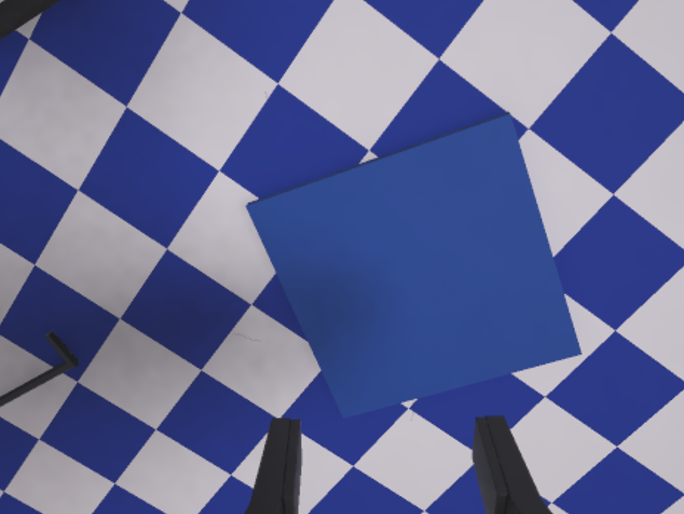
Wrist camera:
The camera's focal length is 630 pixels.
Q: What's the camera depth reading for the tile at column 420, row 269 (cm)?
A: 23.3 cm.
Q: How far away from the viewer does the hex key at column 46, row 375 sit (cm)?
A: 26.9 cm.
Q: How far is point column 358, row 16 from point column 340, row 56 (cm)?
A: 1.4 cm.
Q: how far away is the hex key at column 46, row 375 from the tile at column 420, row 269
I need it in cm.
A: 16.3 cm.
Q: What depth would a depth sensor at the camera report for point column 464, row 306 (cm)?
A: 23.7 cm.
